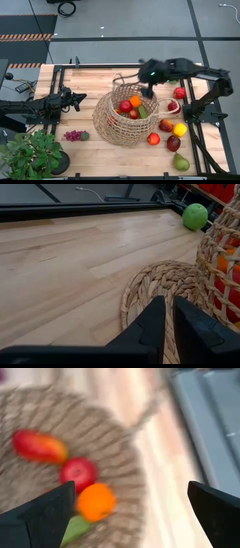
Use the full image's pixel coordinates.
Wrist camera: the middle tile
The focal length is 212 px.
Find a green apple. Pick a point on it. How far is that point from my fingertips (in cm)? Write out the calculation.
Where the fingertips would meet: at (172, 307), depth ≈ 11.0 cm
Green apple: at (195, 216), depth ≈ 66.1 cm
Forward = object depth − fingertip depth = 66.1 − 11.0 = 55.1 cm
Right of the fingertips ≈ 12.5 cm
Down from the fingertips ≈ -18.7 cm
Total distance = √(forward² + right² + down²) = √(55.1² + 12.5² + (-18.7)²) = 59.5 cm
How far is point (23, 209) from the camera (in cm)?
32.8
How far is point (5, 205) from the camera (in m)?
0.317
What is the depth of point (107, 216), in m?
0.482
